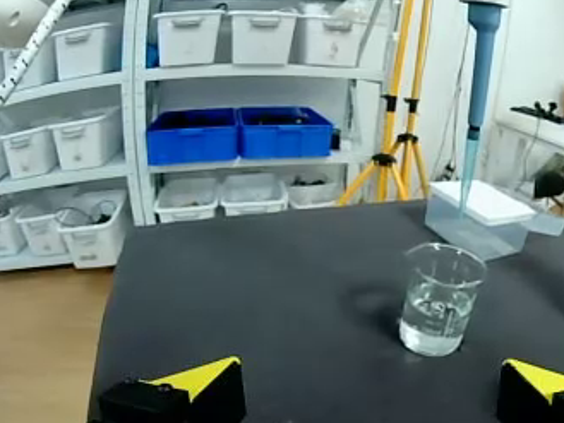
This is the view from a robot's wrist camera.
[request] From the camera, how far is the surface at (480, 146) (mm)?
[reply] That's 2518 millimeters.
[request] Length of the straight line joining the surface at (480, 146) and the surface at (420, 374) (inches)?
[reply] ~108.7 inches
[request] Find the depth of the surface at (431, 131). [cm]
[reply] Around 235.3 centimeters.
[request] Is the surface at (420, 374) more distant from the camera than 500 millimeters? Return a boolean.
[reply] False
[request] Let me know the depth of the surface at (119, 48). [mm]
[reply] About 1538 millimeters from the camera.
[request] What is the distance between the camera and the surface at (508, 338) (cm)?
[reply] Around 28.1 centimeters.
